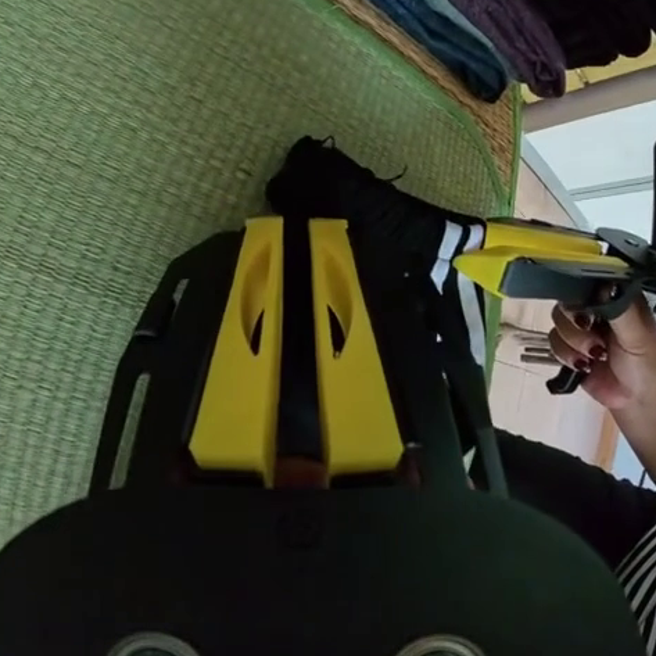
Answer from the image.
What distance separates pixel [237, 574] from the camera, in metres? 0.049
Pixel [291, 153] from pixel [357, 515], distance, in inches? 5.6
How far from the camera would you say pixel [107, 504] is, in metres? 0.053
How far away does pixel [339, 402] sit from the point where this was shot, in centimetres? 7.5
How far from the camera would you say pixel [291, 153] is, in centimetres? 15.3
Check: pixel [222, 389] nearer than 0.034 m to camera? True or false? false
